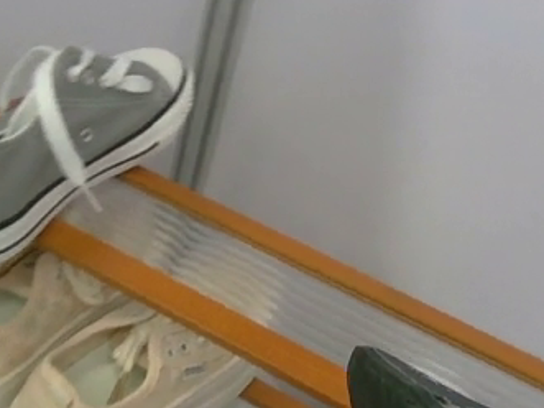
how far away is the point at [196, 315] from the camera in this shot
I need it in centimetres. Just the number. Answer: 33.7
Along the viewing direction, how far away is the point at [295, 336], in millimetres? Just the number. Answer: 359
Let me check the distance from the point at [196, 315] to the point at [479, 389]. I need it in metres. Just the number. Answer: 0.162
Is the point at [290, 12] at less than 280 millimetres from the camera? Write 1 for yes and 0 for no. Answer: 0
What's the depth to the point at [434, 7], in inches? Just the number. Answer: 18.5
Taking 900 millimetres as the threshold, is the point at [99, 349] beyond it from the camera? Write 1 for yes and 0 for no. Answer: 0
